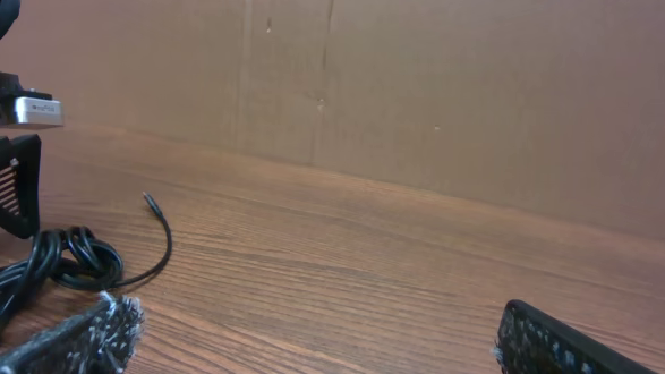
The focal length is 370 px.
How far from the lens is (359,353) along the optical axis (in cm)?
31.1

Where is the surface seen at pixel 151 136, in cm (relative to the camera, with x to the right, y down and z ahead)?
(-34.9, -9.7, 69.6)

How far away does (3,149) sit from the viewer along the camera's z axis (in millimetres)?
247

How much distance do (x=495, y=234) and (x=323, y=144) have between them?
30.5 centimetres

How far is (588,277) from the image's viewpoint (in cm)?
45.3

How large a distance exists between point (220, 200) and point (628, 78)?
582 millimetres

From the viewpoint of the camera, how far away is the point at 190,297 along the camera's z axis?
342 millimetres

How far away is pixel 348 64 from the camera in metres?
0.578

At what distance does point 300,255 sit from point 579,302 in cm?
31.1

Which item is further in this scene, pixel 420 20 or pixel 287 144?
pixel 287 144

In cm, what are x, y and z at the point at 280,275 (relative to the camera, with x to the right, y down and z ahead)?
(-5.5, 9.3, 38.5)

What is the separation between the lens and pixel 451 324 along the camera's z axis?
0.353m

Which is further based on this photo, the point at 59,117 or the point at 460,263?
the point at 460,263

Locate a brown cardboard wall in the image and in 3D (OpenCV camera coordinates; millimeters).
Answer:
[417,83], at (130, -160, 566)

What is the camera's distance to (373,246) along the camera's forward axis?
45.5 centimetres

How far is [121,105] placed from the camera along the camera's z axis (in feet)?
2.301

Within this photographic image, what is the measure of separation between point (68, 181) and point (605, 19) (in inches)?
29.84

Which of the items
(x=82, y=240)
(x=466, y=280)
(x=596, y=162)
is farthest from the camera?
(x=596, y=162)
